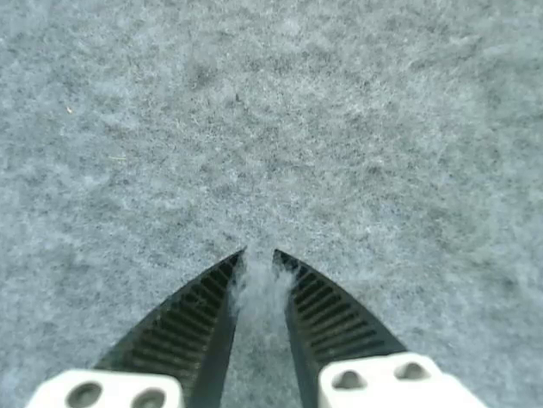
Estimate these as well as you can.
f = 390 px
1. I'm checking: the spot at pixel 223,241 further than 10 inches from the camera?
nope
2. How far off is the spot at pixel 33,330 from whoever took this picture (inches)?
5.5
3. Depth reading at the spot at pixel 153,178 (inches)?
5.7
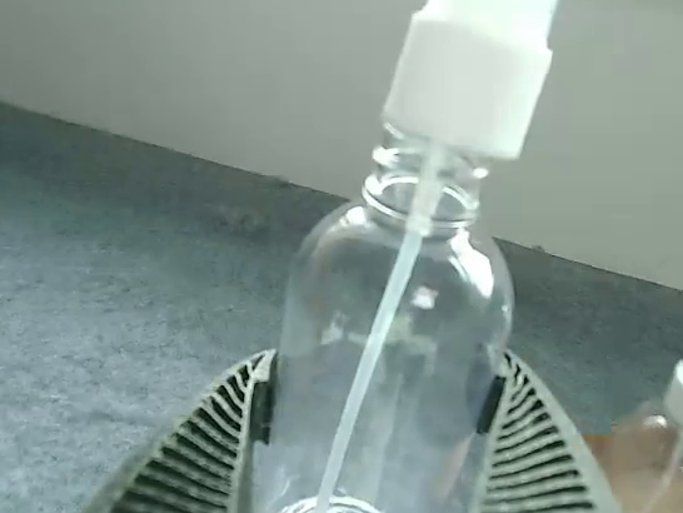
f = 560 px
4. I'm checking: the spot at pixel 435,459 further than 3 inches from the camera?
yep
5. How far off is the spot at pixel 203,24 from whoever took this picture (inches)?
19.8
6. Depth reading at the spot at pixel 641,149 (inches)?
17.3
